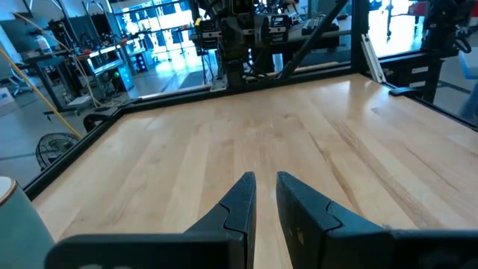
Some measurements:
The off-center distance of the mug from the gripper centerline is 0.205 m left.
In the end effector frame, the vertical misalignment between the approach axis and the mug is 0.110 m down.
